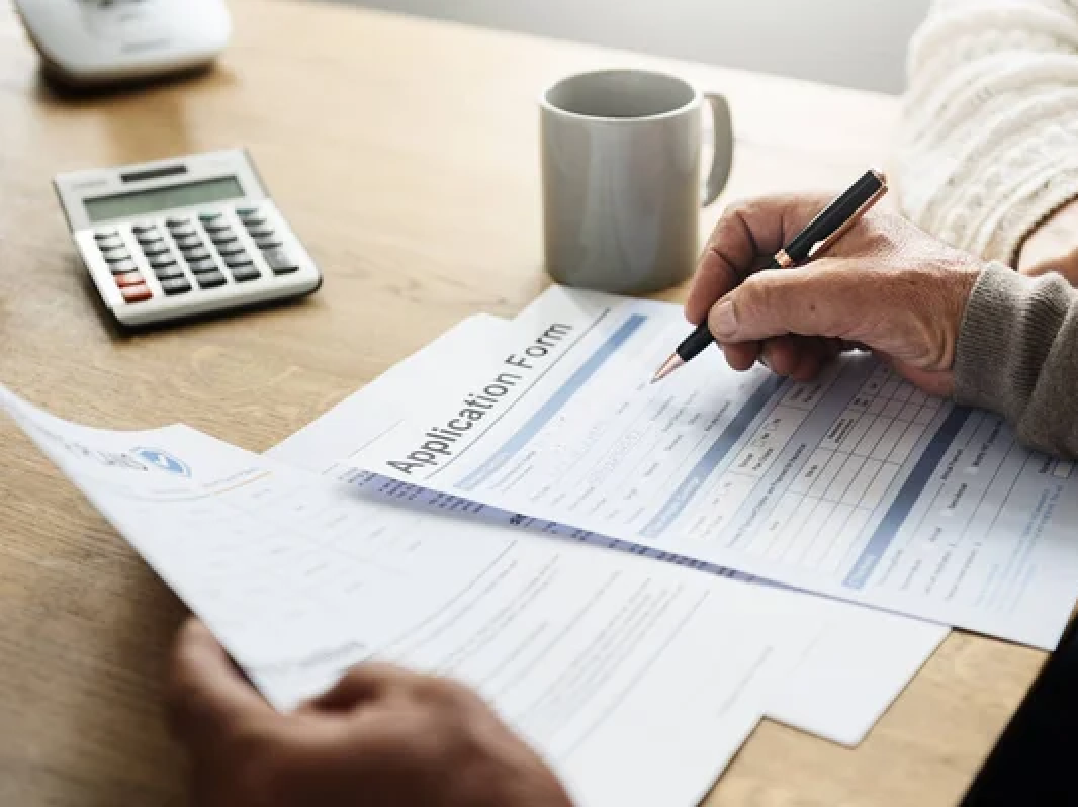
bigger object the pen clip near x=848, y=223 | the black and gold pen near x=797, y=251: The black and gold pen.
the gray ceramic mug near x=627, y=178 width, estimated: 8 centimeters.
width across the black and gold pen near x=797, y=251: 1 centimeter.
the pen clip near x=848, y=223 observed depth: 87 centimeters.
estimated 3D distance, the application form near x=755, y=470 to the gray ceramic mug near x=627, y=178: 17 centimeters.
